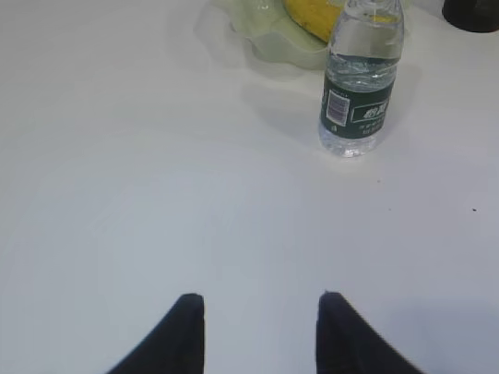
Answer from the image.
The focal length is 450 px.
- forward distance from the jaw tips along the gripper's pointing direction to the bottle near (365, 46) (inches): 10.5
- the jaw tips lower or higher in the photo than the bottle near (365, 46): lower
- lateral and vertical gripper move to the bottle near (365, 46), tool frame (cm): right by 8.3; up by 6.2
